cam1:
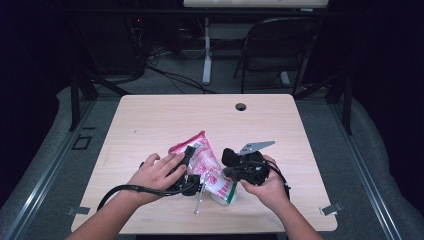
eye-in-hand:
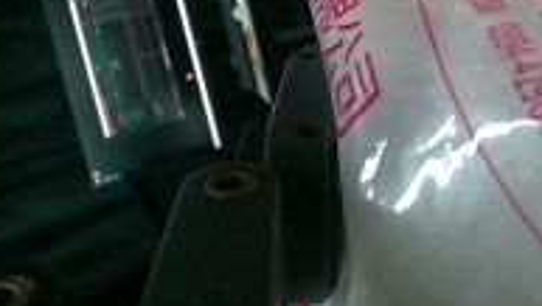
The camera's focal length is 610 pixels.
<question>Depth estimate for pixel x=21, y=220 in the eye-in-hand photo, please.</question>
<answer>2.45 m</answer>
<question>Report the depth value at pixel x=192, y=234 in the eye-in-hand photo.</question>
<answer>0.07 m</answer>
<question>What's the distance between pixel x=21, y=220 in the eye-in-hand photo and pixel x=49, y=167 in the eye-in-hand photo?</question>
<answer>0.22 m</answer>
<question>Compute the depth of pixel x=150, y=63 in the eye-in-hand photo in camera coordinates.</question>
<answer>1.80 m</answer>
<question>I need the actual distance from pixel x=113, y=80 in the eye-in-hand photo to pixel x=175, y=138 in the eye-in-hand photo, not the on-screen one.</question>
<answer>0.24 m</answer>
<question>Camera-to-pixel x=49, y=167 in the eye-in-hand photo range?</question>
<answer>2.41 m</answer>
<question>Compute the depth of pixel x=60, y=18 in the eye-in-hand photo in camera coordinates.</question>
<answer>1.76 m</answer>
